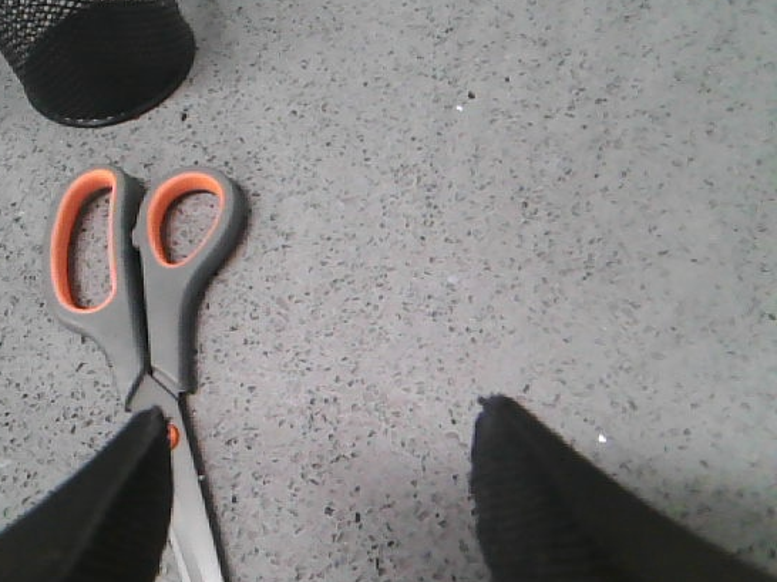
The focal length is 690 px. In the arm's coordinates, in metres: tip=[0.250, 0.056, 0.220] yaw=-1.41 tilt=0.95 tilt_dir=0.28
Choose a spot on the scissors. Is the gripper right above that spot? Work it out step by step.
Scissors: pixel (143, 323)
Spot straight below the gripper: (394, 571)
Gap right in the picture ≈ -0.082 m
Gap up in the picture ≈ 0.085 m
Picture right, in the arm's axes = (cos(yaw), sin(yaw)) = (cos(-1.41), sin(-1.41)) = (0.160, -0.987)
Picture up, in the arm's axes = (-sin(yaw), cos(yaw)) = (0.987, 0.160)
Move = gap right × picture right + gap up × picture up = -0.082 × (0.160, -0.987) + 0.085 × (0.987, 0.160) = (0.071, 0.095) m
New position = tip + move = (0.250, 0.056) + (0.071, 0.095) = (0.321, 0.151) m
Length of the move = √(0.071² + 0.095²) = 0.119 m
Lined up (within 0.02 m)? 0.119 ≥ 0.02, so no
